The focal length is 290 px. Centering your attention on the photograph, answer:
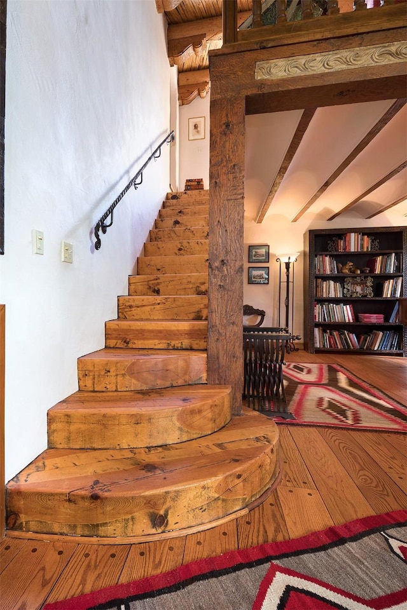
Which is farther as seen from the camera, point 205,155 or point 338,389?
point 205,155

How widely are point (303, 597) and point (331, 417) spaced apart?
1.43 m

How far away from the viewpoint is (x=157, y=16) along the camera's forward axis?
3781 mm

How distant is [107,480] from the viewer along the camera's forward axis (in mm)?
1068

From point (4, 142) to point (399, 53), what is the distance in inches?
77.4

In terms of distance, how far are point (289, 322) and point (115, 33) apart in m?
4.20

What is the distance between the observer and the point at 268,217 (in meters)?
4.99

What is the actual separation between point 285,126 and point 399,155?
1.37 metres

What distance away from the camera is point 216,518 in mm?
1106

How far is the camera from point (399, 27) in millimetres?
1503

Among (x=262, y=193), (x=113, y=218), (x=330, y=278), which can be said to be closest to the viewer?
(x=113, y=218)

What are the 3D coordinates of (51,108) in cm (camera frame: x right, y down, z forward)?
(-73, -94, 137)

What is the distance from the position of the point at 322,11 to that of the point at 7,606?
3329 mm

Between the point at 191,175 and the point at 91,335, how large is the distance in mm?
4822

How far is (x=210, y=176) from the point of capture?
1.64m

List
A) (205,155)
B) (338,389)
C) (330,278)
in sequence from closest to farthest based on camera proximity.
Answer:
(338,389)
(330,278)
(205,155)

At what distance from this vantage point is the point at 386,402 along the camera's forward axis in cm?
241

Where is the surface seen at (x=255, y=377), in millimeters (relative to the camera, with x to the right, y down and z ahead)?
(426, 586, 2322)

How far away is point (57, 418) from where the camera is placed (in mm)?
1292

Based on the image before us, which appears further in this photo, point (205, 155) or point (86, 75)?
point (205, 155)

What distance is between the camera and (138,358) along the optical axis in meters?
1.59

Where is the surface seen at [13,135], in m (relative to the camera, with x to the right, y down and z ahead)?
(-0.74, -0.66, 1.11)

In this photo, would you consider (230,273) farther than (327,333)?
No
